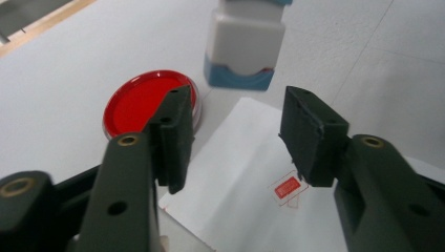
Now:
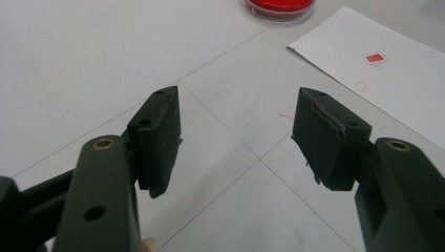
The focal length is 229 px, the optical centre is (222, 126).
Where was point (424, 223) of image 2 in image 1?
on the gripper
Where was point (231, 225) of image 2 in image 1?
out of view
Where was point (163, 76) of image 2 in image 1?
out of view
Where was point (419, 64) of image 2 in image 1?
hidden
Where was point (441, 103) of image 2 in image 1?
out of view
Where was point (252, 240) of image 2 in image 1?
out of view
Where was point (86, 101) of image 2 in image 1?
out of view
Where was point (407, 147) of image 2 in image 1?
on the gripper
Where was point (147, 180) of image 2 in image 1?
on the gripper
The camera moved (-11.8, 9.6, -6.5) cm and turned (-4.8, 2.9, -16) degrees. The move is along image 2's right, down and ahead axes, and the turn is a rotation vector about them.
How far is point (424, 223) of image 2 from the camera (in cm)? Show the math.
Same point in image 1: it moves with the camera, so can't triangulate
Estimated depth ≈ 4.9 cm
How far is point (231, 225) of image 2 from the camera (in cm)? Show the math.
Same point in image 1: out of view, so can't triangulate
Estimated depth ≈ 12.9 cm
